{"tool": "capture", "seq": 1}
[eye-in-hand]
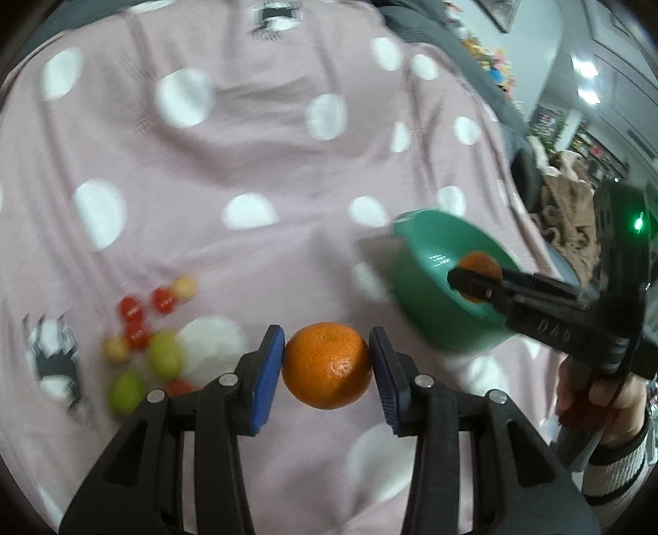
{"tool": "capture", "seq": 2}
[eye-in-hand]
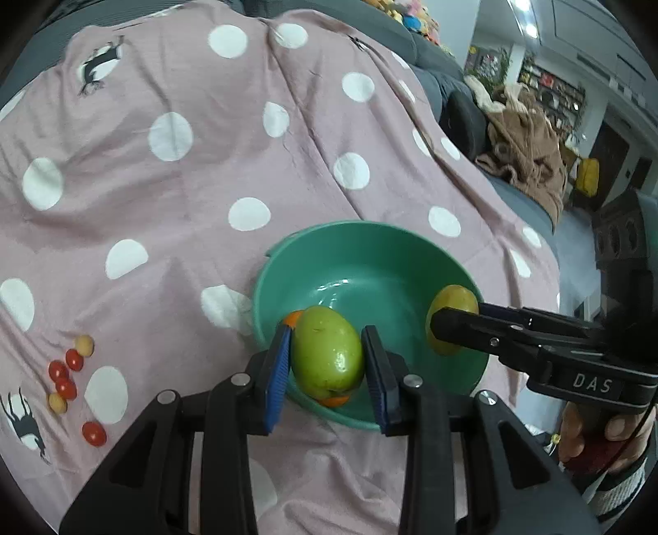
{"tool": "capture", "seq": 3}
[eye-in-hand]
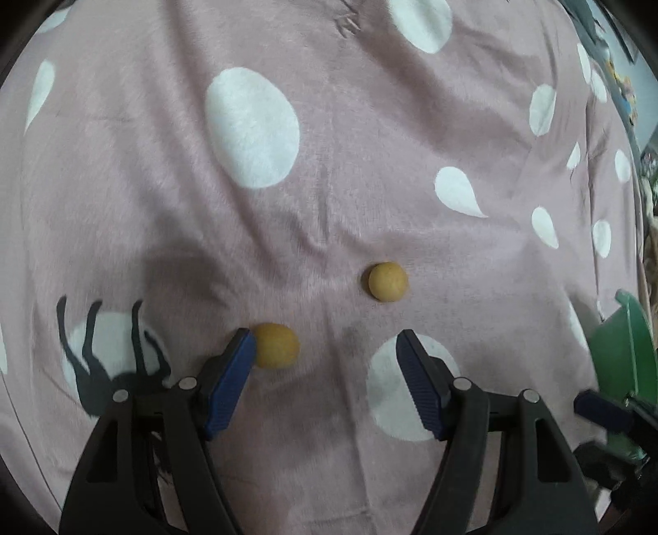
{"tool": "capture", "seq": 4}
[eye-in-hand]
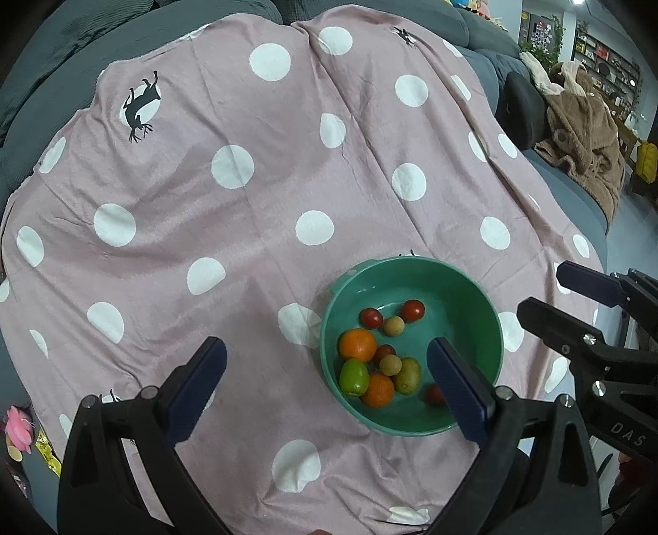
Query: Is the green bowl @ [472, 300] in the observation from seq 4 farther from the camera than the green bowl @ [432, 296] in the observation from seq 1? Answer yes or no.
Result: Yes
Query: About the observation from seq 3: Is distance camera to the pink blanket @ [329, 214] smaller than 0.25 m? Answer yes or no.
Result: Yes
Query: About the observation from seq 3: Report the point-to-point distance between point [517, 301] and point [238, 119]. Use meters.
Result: 0.244 m
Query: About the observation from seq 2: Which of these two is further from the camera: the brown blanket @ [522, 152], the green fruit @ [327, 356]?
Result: The brown blanket
